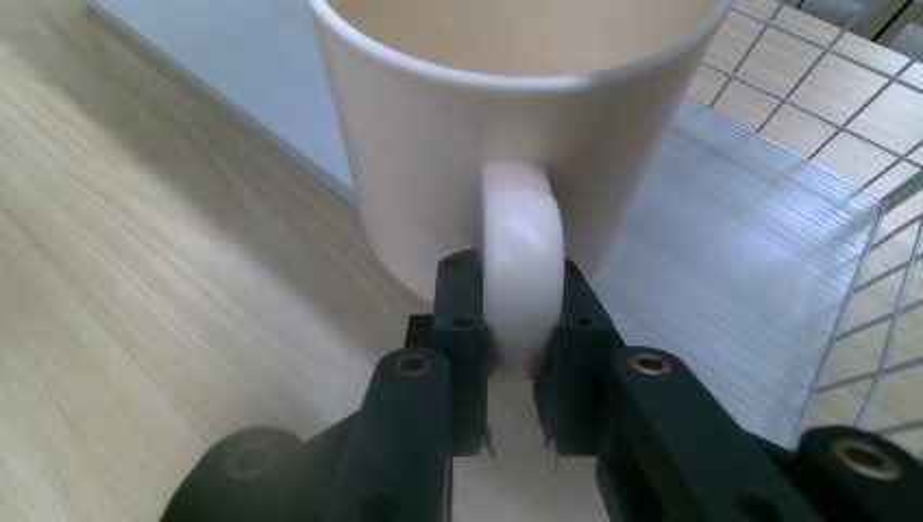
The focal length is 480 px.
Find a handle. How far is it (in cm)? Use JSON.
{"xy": [523, 231], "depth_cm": 7.3}
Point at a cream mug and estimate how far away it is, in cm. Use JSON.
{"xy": [508, 98], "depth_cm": 7.1}
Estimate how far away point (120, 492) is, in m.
0.146
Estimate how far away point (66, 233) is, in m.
0.191
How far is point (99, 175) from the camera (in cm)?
20.7
